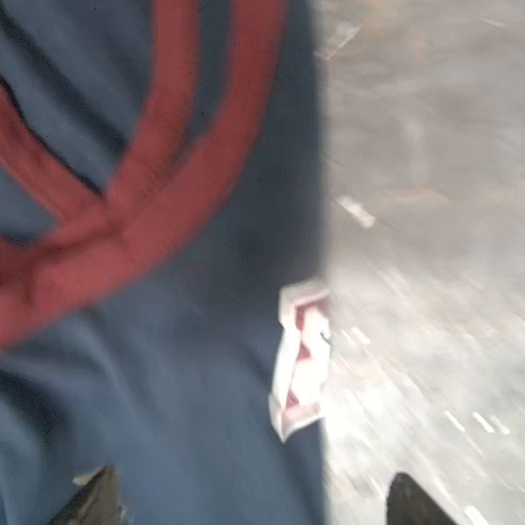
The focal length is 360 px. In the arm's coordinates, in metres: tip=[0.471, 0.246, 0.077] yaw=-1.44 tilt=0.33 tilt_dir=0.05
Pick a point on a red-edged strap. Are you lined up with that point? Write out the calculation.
Red-edged strap: pixel (7, 305)
Where the gripper would land: (249, 388)
Gap right in the picture: about -0.092 m
Gap up in the picture: about 0.036 m
Picture right, in the arm's axes = (cos(yaw), sin(yaw)) = (cos(-1.44), sin(-1.44)) = (0.130, -0.991)
Picture up, in the arm's axes = (-sin(yaw), cos(yaw)) = (0.991, 0.130)
Move = gap right * picture right + gap up * picture up = -0.092 * (0.130, -0.991) + 0.036 * (0.991, 0.130) = (0.024, 0.096) m
Goal = tip + move = (0.471, 0.246) + (0.024, 0.096) = (0.495, 0.342) m
Length of the move = sqrt(0.024^2 + 0.096^2) = 0.099 m
Lined up (within 0.02 m)? 0.099 >= 0.02, so no
